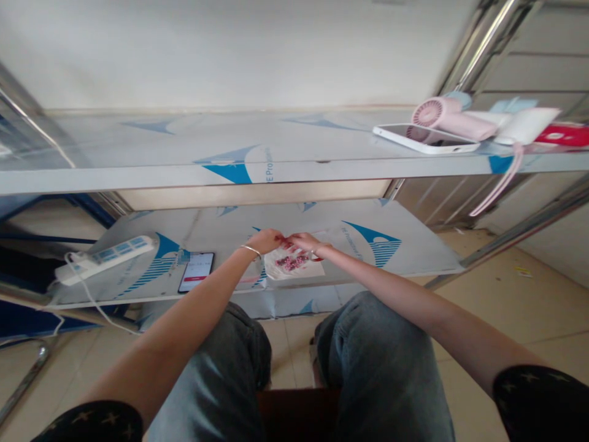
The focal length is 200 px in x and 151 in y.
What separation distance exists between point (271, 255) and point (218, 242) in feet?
0.645

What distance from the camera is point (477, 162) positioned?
0.265 metres

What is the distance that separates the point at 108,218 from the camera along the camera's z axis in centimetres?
74.5

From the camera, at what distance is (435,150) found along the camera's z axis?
25.6cm

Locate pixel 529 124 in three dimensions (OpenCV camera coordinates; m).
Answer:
(0.327, -0.178, 0.288)

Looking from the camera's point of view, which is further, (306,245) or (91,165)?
(91,165)

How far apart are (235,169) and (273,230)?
247 mm

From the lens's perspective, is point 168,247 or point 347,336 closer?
point 347,336

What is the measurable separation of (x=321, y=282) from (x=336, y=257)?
0.720ft

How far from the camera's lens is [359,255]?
0.632m

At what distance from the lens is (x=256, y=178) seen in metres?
0.236

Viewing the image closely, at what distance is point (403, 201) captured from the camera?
132.1 cm

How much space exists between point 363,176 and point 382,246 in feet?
1.642

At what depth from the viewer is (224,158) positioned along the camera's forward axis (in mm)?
226

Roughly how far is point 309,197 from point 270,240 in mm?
533

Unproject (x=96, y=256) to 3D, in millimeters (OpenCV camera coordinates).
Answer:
(-597, 141, 565)

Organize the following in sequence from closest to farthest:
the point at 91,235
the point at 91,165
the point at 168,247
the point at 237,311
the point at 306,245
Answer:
the point at 237,311 → the point at 306,245 → the point at 91,165 → the point at 168,247 → the point at 91,235

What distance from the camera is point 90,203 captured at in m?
0.695

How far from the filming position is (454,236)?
55.57 inches

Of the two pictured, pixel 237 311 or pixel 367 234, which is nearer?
pixel 237 311

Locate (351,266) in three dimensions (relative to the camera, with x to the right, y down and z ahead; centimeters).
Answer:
(10.2, 10.9, 35.5)

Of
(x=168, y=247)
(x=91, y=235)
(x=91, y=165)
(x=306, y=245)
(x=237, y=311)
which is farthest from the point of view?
(x=91, y=235)

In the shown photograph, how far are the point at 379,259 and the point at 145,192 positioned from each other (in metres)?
0.932
